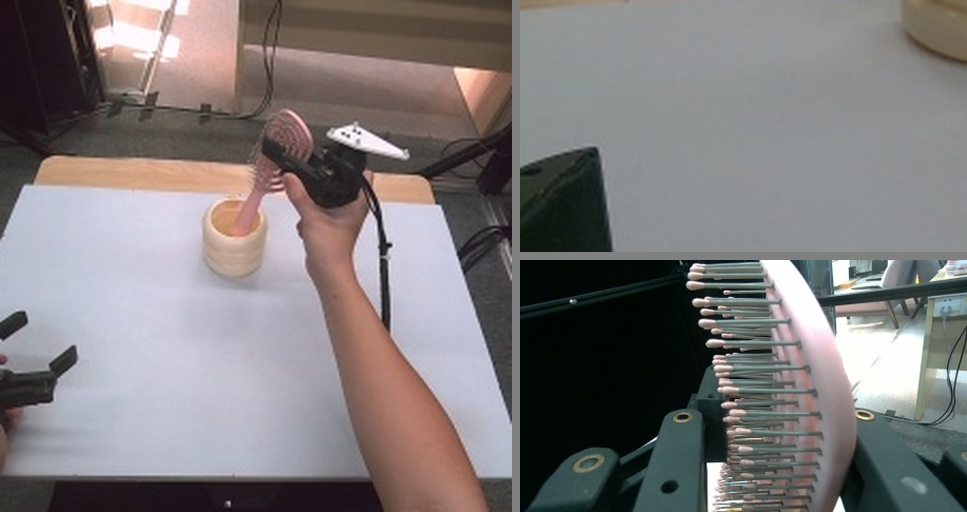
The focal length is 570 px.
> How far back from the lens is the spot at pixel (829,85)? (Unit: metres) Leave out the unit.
0.318
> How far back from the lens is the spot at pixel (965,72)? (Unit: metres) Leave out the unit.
0.336
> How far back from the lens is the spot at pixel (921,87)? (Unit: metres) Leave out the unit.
0.317
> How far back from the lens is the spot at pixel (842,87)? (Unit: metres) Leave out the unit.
0.316
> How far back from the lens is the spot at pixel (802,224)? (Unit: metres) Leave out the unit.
0.222
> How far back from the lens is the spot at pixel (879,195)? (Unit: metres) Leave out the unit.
0.236
